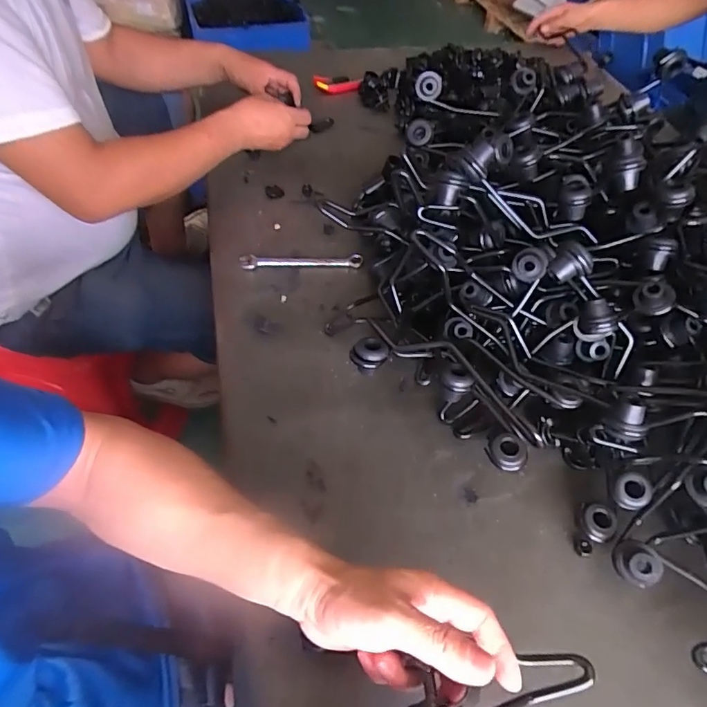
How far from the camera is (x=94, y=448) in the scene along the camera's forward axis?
346 millimetres

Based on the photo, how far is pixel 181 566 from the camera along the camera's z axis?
35.1cm

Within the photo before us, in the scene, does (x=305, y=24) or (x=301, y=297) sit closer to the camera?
(x=301, y=297)

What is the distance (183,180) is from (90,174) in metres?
0.122

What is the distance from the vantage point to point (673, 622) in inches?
15.58

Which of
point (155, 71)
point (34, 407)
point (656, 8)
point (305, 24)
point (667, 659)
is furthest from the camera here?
point (305, 24)

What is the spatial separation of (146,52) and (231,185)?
357 millimetres

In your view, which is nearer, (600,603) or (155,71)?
(600,603)

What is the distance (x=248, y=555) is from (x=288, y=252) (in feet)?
1.413

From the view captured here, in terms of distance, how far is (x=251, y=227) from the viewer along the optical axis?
684 mm

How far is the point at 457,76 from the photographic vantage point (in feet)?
2.979

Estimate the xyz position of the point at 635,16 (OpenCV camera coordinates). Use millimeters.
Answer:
(697, -834, 1170)

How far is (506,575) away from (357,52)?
1169mm

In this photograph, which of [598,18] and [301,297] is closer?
[301,297]

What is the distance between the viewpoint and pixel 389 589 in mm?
291

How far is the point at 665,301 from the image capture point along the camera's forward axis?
44.2 cm

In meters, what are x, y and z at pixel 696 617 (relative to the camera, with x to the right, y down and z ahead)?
(0.287, 0.221, 0.396)

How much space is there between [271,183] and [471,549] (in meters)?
0.611

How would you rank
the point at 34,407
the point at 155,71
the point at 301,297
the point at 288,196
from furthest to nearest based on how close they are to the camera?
1. the point at 155,71
2. the point at 288,196
3. the point at 301,297
4. the point at 34,407

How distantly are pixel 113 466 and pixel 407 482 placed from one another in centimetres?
26.3

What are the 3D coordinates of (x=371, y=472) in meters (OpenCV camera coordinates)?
(0.018, 0.120, 0.475)

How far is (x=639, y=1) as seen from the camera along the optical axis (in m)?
1.146

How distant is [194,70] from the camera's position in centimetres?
86.9
